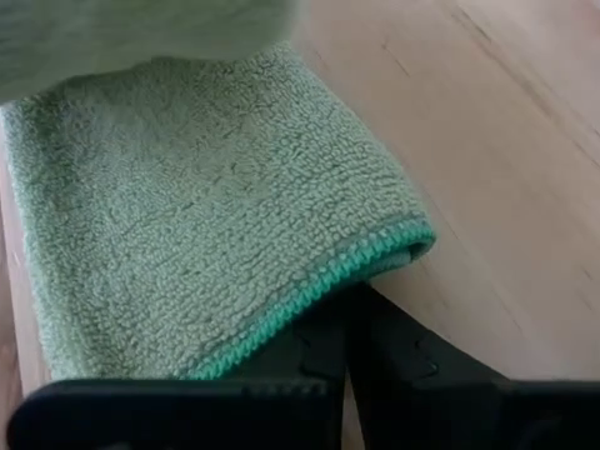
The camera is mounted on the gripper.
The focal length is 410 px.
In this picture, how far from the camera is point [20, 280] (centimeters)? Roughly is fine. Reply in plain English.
The z-distance from the camera to point [20, 280] is 13 centimeters.
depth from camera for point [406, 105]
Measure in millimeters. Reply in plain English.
The range from the camera to point [406, 105] is 128 millimeters.
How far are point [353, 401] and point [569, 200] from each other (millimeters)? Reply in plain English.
The segment joining point [353, 401] and point [569, 200] has a length of 80 millimeters.
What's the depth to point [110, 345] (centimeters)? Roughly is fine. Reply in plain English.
Looking through the camera, point [110, 345] is about 9 centimeters away.
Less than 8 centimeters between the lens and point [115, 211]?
No
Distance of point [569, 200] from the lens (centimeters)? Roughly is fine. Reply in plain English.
The depth of point [569, 200] is 11 centimeters.
